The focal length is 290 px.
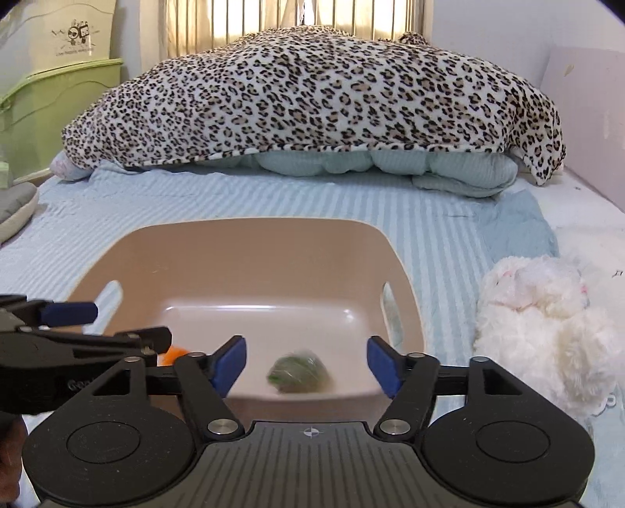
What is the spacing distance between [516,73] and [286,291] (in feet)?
4.455

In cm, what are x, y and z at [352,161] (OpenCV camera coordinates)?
(9.9, -27.4, 66.8)

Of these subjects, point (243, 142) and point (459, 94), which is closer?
point (459, 94)

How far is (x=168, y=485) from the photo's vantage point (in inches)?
1.46

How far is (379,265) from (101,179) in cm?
86.4

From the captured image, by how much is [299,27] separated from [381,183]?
1085 mm

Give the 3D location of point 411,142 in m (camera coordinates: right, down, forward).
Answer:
(0.213, -0.283, 0.555)

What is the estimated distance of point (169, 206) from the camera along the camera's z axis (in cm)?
56.3

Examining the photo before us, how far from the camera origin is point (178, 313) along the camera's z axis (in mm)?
339

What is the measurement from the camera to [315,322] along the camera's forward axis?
33.0 centimetres

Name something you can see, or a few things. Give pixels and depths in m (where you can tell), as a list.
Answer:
- beige basin [250,250]: 0.313 m
- green cabinet [54,113]
- bed [273,195]: 0.598 m
- leopard-print blanket [312,93]: 0.540 m
- orange toy [175,355]

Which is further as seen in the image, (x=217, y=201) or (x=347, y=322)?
(x=217, y=201)

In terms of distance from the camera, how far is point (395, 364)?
0.093m

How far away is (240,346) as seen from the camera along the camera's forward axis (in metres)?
0.116

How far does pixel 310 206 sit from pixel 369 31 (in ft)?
5.120

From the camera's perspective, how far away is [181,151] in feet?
2.199

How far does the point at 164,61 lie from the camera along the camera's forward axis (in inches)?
26.23
